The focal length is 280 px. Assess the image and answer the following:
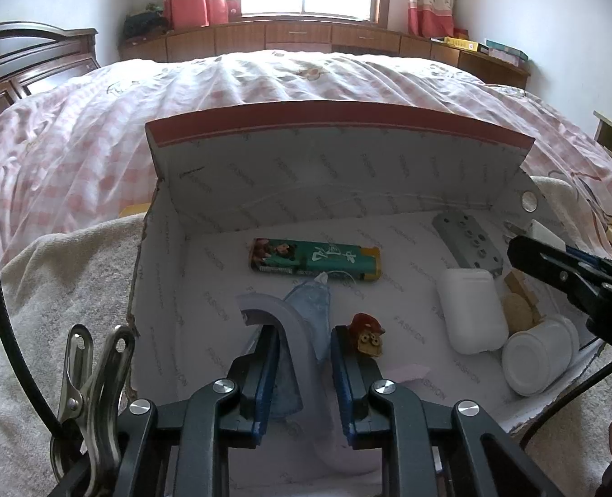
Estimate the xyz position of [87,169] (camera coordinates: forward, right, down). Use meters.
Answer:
(0.230, -0.242, -0.092)

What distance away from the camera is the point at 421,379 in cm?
13.0

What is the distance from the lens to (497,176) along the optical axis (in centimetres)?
19.1

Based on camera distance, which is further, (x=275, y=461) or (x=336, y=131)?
(x=336, y=131)

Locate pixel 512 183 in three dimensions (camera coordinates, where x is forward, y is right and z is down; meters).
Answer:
(0.194, 0.184, -0.061)

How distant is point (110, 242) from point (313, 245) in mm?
159

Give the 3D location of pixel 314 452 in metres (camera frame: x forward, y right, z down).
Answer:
(0.105, 0.004, 0.096)

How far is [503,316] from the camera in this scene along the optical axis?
5.33 inches

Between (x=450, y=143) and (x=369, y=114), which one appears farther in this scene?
(x=450, y=143)

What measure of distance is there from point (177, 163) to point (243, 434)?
0.14 m

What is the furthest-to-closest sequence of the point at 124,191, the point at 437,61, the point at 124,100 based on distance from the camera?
the point at 437,61 > the point at 124,100 > the point at 124,191

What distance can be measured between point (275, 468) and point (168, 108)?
40.3cm

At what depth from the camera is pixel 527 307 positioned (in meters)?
0.15

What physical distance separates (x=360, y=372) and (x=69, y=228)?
270mm

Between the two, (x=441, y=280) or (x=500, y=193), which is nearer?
(x=441, y=280)

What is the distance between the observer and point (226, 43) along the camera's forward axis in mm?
1630

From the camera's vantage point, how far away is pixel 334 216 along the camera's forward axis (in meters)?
0.20

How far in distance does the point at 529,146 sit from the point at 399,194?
12.7 cm

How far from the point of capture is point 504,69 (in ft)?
4.86

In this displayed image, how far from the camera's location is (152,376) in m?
0.09

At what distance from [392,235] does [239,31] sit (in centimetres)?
222.7

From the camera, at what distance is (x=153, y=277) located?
4.72 inches

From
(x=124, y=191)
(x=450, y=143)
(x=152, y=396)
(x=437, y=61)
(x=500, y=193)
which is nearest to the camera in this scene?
(x=152, y=396)
